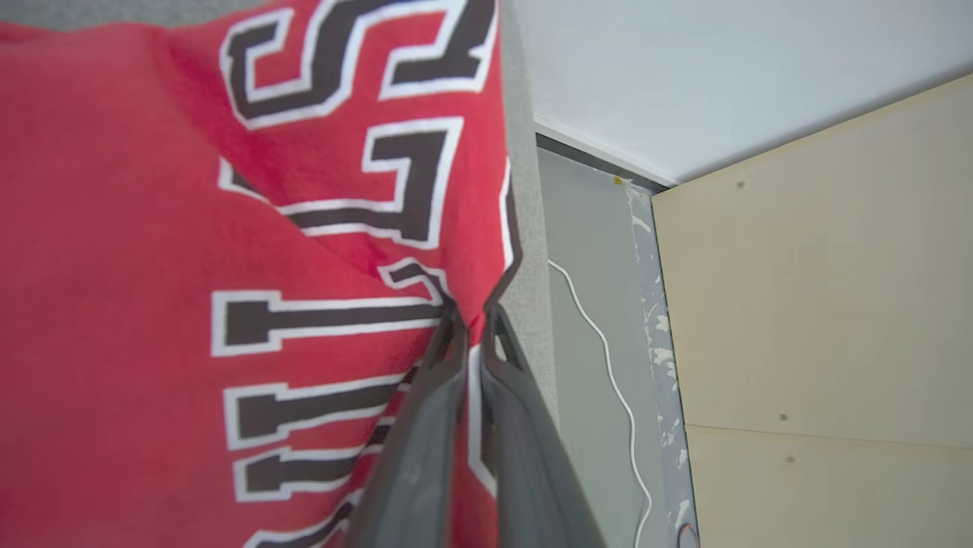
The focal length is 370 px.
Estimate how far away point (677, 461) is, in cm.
87.1
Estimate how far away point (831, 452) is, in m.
0.69
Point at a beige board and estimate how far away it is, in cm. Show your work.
Position in the image: (816, 238)
Edges: (812, 135), (812, 434)
Size in the image = 434 - 135 = 299 px
Real size ≈ 57.7 cm
Depth = focal length × real size / size in the image = 370 × 57.7 / 299 = 71.4 cm
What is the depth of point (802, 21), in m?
0.46
